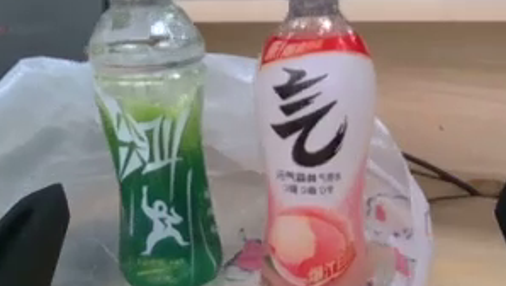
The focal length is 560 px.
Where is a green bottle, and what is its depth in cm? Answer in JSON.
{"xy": [153, 171], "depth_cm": 33.1}
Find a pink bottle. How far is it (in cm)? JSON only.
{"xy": [311, 171], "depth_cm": 29.4}
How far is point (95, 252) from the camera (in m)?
0.406
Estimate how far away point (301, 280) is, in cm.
32.4
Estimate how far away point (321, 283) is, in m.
0.323
